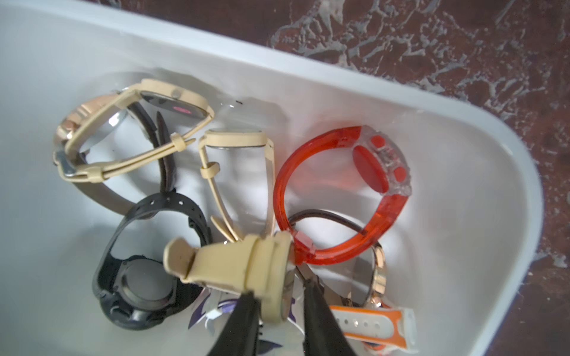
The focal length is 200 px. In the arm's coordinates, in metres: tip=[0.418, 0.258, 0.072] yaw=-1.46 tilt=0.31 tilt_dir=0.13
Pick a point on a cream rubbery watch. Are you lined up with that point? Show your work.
Cream rubbery watch: at (165, 95)
Spot straight below the gripper: (281, 289)
Gap right in the picture ~ -0.058 m
Gap up in the picture ~ 0.085 m
Picture right, in the arm's axes = (cos(yaw), sin(yaw)) = (cos(-1.46), sin(-1.46)) = (0.111, -0.994)
Picture up, in the arm's axes = (-sin(yaw), cos(yaw)) = (0.994, 0.111)
Move = gap right * picture right + gap up * picture up = -0.058 * (0.111, -0.994) + 0.085 * (0.994, 0.111) = (0.078, 0.067) m
Goal = tip + move = (0.418, 0.258) + (0.078, 0.067) = (0.496, 0.325) m
Length of the move = sqrt(0.078**2 + 0.067**2) = 0.103 m
Lined up (within 0.02 m)? 0.103 >= 0.02, so no
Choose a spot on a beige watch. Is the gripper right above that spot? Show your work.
Beige watch: at (252, 140)
Spot straight below the gripper: (281, 289)
Gap right in the picture ~ -0.015 m
Gap up in the picture ~ 0.065 m
Picture right, in the arm's axes = (cos(yaw), sin(yaw)) = (cos(-1.46), sin(-1.46)) = (0.111, -0.994)
Picture up, in the arm's axes = (-sin(yaw), cos(yaw)) = (0.994, 0.111)
Move = gap right * picture right + gap up * picture up = -0.015 * (0.111, -0.994) + 0.065 * (0.994, 0.111) = (0.063, 0.022) m
Goal = tip + move = (0.418, 0.258) + (0.063, 0.022) = (0.481, 0.280) m
Length of the move = sqrt(0.063**2 + 0.022**2) = 0.067 m
Lined up (within 0.02 m)? 0.067 >= 0.02, so no
